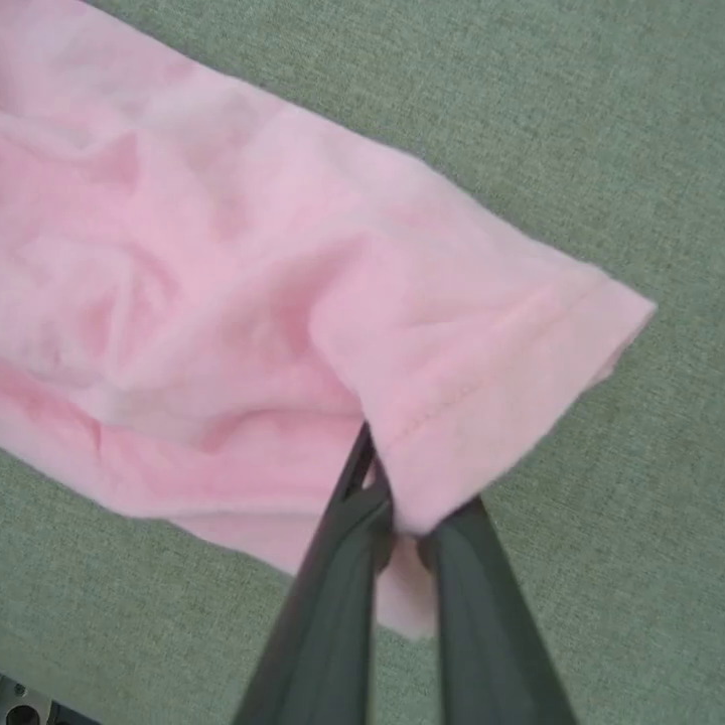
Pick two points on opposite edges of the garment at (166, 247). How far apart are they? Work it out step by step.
Real size ≈ 14.3 cm
Endpoints: (58, 479), (243, 83)
Size in pixels = √((243 − 58)² + (479 − 83)²) = 437 px
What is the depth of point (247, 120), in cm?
15.8
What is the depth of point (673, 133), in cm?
18.4
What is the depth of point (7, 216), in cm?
15.7
